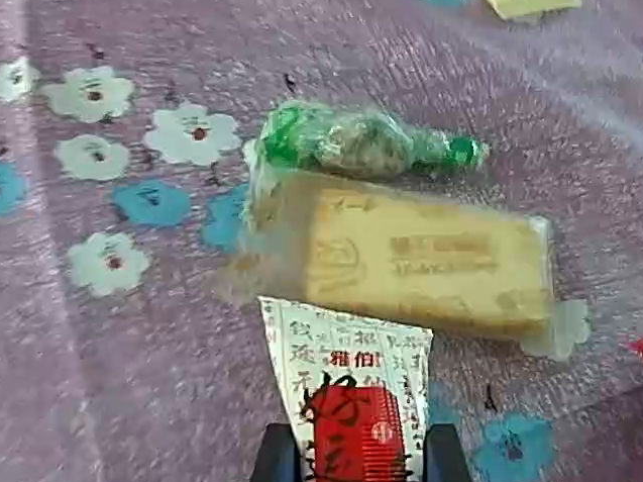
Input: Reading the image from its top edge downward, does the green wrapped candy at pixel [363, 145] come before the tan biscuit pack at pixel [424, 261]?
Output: yes
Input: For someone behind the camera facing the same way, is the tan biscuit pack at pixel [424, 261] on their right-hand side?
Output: yes
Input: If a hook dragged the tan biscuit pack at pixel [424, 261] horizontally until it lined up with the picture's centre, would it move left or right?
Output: left
